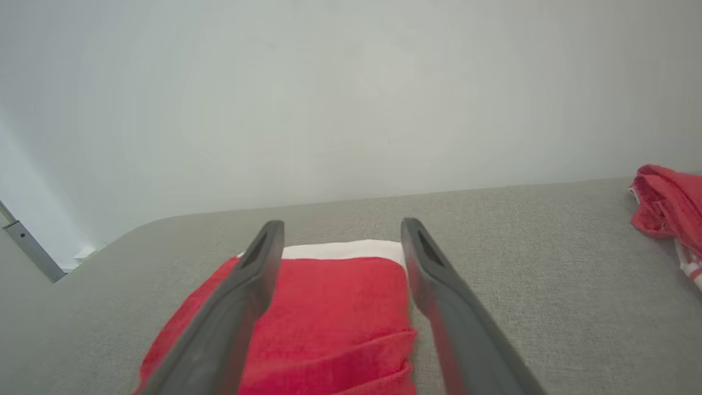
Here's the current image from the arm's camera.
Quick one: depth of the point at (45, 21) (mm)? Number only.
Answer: 663
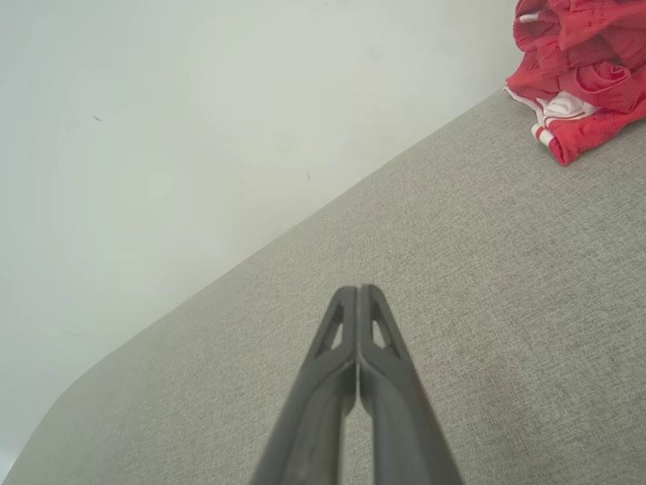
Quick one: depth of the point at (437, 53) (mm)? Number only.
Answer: 554
